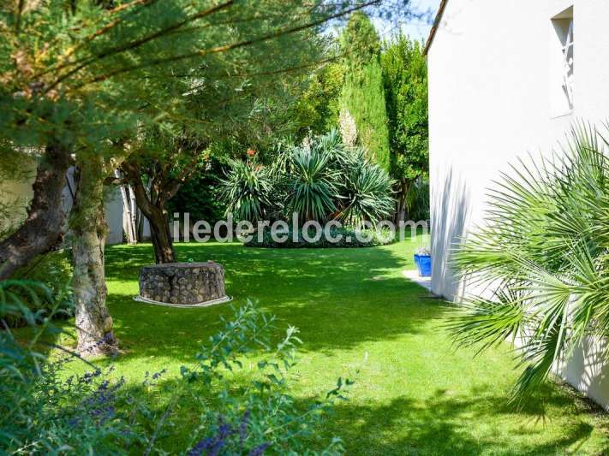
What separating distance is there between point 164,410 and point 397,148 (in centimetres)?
2394

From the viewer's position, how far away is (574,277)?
455 centimetres

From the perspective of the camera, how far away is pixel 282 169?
23.2m

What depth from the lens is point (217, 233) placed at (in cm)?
2589

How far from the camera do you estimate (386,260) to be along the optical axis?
1829 cm

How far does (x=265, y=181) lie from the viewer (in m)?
23.2

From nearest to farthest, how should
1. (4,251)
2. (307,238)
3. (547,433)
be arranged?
(4,251) < (547,433) < (307,238)

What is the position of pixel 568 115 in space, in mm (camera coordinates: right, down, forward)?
(2690, -1144, 6517)

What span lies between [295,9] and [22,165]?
3133 millimetres

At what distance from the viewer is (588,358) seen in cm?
613

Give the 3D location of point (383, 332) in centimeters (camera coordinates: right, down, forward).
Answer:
(114, 151, 921)

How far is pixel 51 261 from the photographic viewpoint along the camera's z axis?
27.5 ft

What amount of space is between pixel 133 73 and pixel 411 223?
27.3 m

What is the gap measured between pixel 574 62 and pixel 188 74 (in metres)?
4.50

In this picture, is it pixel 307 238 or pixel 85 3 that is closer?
pixel 85 3

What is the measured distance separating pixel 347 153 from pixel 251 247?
512 cm

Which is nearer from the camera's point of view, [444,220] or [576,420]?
[576,420]

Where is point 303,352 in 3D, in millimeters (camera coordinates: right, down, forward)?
(-11, 1578, 8047)

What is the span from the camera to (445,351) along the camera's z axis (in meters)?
8.09

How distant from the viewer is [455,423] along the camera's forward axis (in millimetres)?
5631

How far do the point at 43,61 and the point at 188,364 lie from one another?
5.45m

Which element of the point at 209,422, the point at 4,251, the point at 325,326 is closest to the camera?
the point at 4,251
